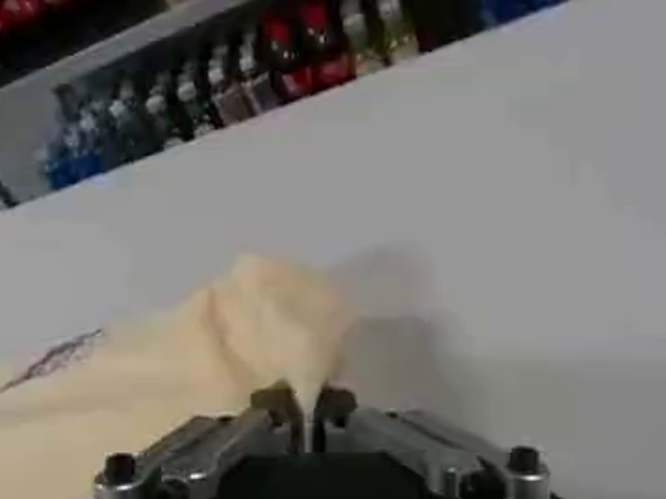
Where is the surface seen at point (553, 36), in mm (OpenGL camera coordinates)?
(135, 131, -393)

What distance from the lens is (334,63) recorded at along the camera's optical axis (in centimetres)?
119.7

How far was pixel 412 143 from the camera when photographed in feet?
1.175

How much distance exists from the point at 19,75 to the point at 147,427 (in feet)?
3.840

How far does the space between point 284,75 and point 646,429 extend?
111.2cm

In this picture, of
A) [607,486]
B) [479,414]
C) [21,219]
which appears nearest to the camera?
[607,486]

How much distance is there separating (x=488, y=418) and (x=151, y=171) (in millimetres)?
339

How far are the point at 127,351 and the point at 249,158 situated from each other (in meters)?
0.178

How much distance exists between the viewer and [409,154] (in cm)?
35.0

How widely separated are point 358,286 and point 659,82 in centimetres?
18.4

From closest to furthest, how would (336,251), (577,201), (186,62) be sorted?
(577,201) → (336,251) → (186,62)

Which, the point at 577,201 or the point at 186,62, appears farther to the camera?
the point at 186,62

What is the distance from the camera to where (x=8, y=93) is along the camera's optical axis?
1.207 meters

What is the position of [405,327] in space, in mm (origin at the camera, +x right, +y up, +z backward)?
(29, -32, -255)

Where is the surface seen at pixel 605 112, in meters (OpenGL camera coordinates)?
(0.134, 0.068, -0.316)

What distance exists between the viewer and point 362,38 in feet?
3.852

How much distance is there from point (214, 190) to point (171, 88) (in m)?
0.985

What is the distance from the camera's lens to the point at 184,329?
27.9 cm

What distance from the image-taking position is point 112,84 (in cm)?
140.6

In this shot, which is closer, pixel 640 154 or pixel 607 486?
pixel 607 486

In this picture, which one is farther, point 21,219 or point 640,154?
point 21,219

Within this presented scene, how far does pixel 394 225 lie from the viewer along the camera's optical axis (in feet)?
1.012

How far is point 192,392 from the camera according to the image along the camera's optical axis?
0.254 metres
